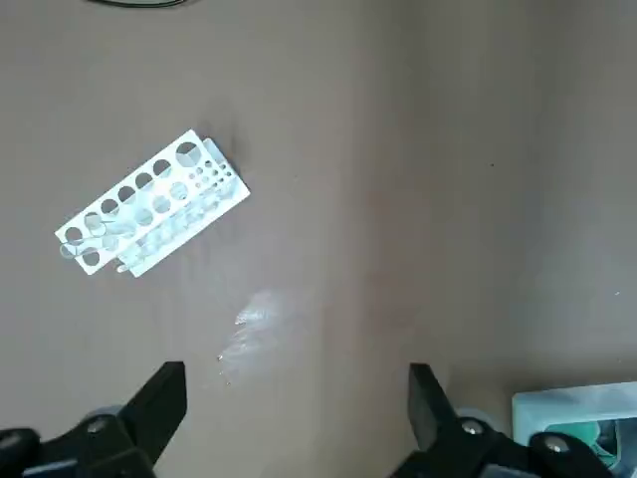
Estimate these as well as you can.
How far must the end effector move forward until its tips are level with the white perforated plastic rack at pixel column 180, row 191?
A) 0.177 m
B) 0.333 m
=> B
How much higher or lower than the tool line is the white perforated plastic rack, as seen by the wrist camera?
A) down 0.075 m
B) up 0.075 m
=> B
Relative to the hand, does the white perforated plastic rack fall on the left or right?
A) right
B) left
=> B
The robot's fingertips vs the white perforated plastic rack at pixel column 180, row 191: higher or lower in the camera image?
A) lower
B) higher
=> A
